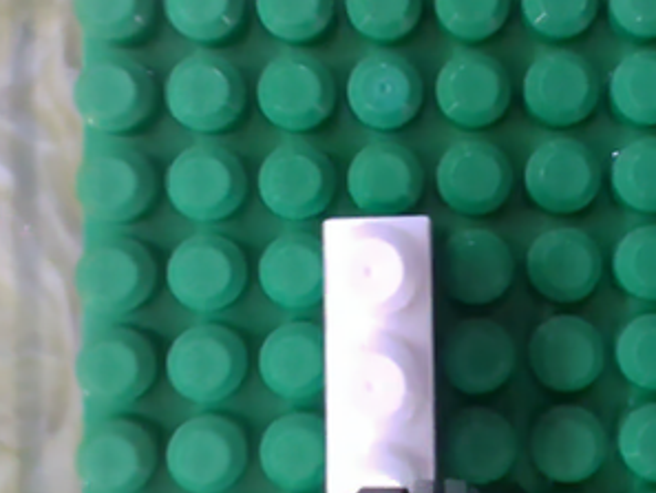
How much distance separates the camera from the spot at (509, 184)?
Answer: The distance from the camera to the spot at (509, 184) comes out to 0.35 m.
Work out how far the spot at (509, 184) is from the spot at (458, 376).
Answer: The real-world distance between the spot at (509, 184) and the spot at (458, 376) is approximately 0.07 m.
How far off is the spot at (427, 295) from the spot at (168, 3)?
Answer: The vector from the spot at (168, 3) to the spot at (427, 295) has a length of 0.15 m.
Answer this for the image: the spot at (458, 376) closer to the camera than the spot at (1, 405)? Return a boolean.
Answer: true
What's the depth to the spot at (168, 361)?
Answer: In camera coordinates, the spot at (168, 361) has a depth of 0.36 m.
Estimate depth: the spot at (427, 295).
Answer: The distance from the camera to the spot at (427, 295) comes out to 0.29 m.
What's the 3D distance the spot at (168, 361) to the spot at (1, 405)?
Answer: The distance separating the spot at (168, 361) and the spot at (1, 405) is roughly 0.10 m.
